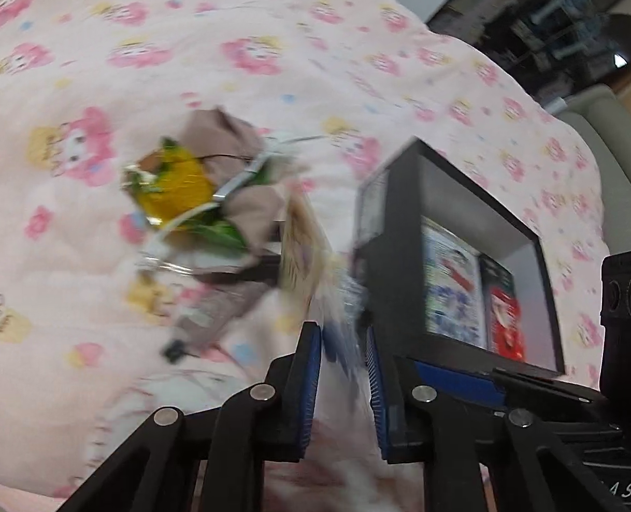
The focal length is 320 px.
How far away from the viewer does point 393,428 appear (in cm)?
6.6

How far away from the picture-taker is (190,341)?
217 mm

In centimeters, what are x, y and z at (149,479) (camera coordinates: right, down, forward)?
(-3.6, 4.6, 4.7)

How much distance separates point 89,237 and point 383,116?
44.9 cm

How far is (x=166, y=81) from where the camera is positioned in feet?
0.990

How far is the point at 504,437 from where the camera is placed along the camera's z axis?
5.7cm

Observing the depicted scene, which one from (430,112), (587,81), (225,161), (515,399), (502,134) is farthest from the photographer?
(587,81)

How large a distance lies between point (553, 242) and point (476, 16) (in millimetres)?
1591

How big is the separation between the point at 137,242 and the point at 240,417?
0.228m

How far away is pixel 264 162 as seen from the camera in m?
0.288

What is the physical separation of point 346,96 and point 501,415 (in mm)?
479

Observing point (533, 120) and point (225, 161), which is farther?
point (533, 120)

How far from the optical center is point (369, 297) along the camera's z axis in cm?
29.8

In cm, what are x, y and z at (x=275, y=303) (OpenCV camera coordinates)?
(-3.5, 4.2, 27.7)

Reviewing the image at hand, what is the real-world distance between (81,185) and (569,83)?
249.7cm

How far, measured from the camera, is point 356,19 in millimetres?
633

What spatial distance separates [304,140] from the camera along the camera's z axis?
0.384 meters

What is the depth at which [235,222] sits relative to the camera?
25.2cm

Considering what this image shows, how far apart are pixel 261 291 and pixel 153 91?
0.829ft

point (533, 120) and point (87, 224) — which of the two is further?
point (533, 120)

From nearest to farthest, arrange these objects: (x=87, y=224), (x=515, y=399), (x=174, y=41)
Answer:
(x=515, y=399)
(x=87, y=224)
(x=174, y=41)

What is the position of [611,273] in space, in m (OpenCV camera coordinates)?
(0.151, 0.010, 0.110)

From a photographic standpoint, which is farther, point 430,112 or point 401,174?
point 430,112
